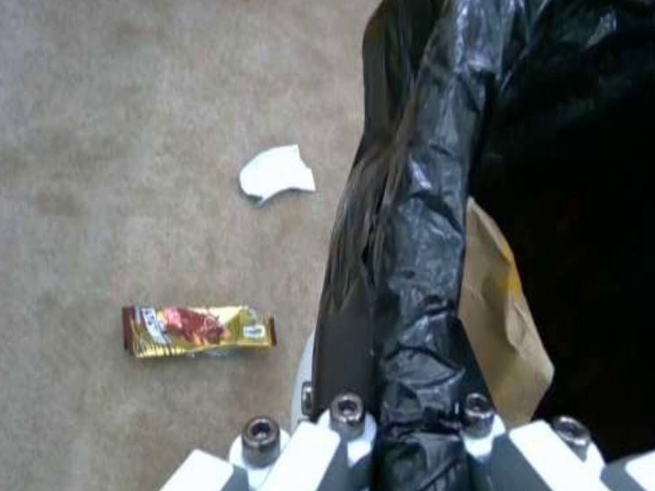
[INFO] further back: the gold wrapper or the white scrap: The white scrap
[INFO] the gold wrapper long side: 19.5 cm
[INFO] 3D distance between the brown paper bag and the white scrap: 62.9 cm
